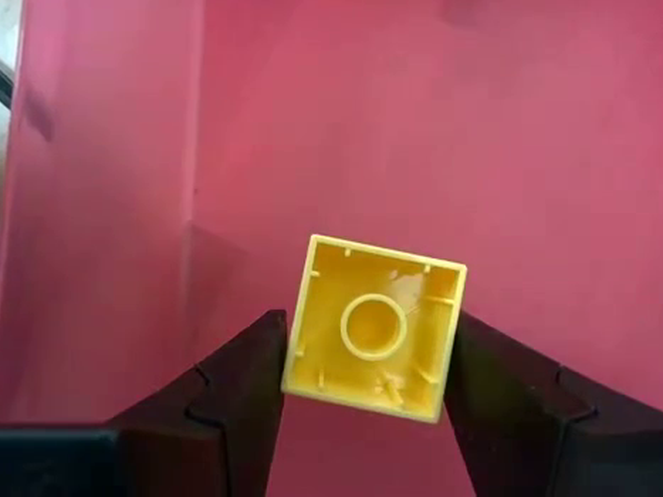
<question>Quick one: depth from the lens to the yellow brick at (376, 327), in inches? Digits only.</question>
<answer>4</answer>
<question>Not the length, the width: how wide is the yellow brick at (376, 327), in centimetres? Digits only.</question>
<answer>3</answer>
